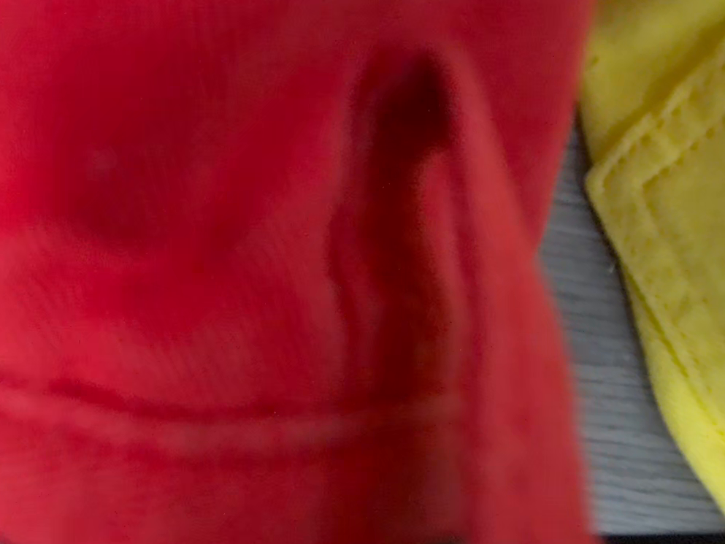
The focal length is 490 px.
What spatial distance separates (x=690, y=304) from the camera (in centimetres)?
12.3

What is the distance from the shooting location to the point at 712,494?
0.152 m

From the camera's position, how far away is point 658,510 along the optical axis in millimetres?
149

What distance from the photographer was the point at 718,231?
11.6 centimetres

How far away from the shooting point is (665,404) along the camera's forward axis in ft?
0.440

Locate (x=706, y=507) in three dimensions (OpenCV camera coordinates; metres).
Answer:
(0.081, 0.055, 0.152)

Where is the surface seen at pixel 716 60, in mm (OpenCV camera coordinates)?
(57, -33, 106)

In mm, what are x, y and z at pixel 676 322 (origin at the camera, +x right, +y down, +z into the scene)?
(61, 10, 125)

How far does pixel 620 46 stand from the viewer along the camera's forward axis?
0.113m

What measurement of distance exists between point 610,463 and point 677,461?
0.017 m

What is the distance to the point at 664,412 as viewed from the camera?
136 mm

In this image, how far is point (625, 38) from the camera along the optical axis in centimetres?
11.3

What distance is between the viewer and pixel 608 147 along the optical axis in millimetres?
118
